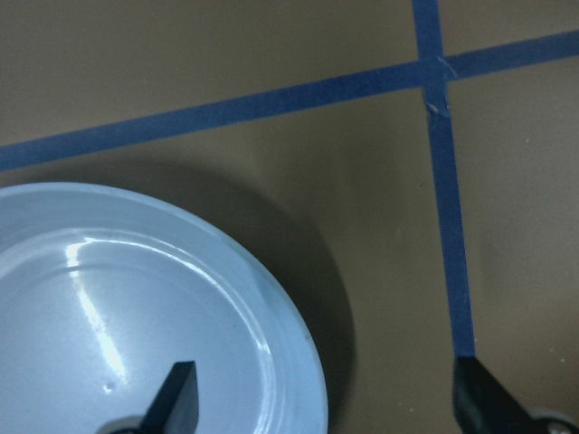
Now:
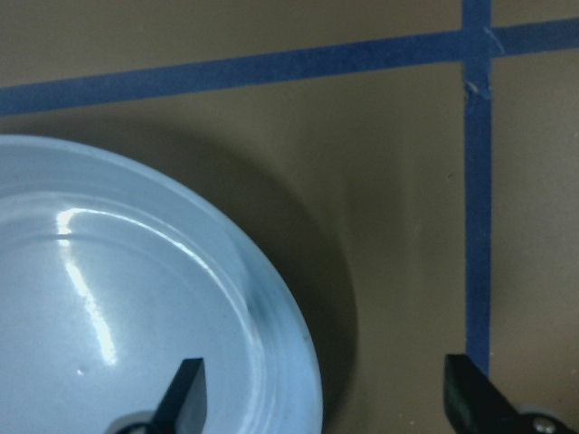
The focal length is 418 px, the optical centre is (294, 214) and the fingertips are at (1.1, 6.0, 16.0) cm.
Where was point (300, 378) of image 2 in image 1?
[305, 375]
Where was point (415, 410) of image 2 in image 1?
[413, 398]
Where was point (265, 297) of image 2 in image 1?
[269, 306]
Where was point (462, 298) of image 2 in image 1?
[444, 292]
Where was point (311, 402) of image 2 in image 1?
[317, 397]
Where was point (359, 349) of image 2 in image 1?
[356, 345]
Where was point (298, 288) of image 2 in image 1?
[297, 294]
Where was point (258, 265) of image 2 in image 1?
[260, 277]
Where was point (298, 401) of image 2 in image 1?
[306, 397]
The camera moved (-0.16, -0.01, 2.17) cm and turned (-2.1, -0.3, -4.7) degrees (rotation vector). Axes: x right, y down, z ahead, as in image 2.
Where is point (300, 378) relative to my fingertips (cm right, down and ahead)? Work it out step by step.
Match in image 1: (305, 375)
Lens distortion: small
Corrected for the turn = (305, 375) rotated by (2.1, 0.3, 4.7) degrees = (295, 358)
Parallax in y = 358 − 378 = -20 px
Pixels from centre = 358 − 214 = 144 px
Depth = (focal length × move down − pixels from centre × move ahead) ÷ parallax = (418 × (-0.01) − 144 × 2.17) ÷ (-20) = (-4.18 − 312.48) ÷ (-20) = -316.66 ÷ (-20) = 15.8 cm
Right of the camera = (x − centre x) × depth ÷ focal length = (300 − 294) × 15.8 ÷ 418 = 0.2 cm
Down from the camera = (y − centre y) × depth ÷ focal length = (378 − 214) × 15.8 ÷ 418 = 6.2 cm
Offset = (right, down, depth) − fingertips = (0.2, 6.2, 15.8) − (1.1, 6.0, 16.0) = (-0.9, 0.2, -0.2) cm
Would closing now pinch that exact spot? yes
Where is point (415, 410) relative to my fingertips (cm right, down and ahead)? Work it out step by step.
Match in image 1: (413, 398)
Lens distortion: small
Corrected for the turn = (413, 398) rotated by (2.1, 0.3, 4.7) degrees = (399, 389)
Parallax in y = 389 − 410 = -21 px
Pixels from centre = 389 − 214 = 175 px
Depth = (focal length × move down − pixels from centre × move ahead) ÷ parallax = (418 × (-0.01) − 175 × 2.17) ÷ (-21) = (-4.18 − 379.75) ÷ (-21) = -383.93 ÷ (-21) = 18.3 cm
Right of the camera = (x − centre x) × depth ÷ focal length = (415 − 294) × 18.3 ÷ 418 = 5.3 cm
Down from the camera = (y − centre y) × depth ÷ focal length = (410 − 214) × 18.3 ÷ 418 = 8.6 cm
Offset = (right, down, depth) − fingertips = (5.3, 8.6, 18.3) − (1.1, 6.0, 16.0) = (4.2, 2.6, 2.3) cm
Would closing now pinch that exact spot? no
